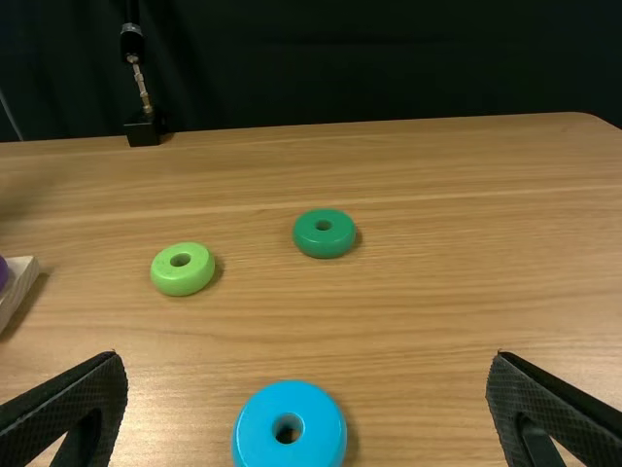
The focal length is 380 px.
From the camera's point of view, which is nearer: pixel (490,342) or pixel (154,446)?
pixel (154,446)

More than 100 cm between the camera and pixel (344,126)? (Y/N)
N

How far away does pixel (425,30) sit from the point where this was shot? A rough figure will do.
about 62 cm

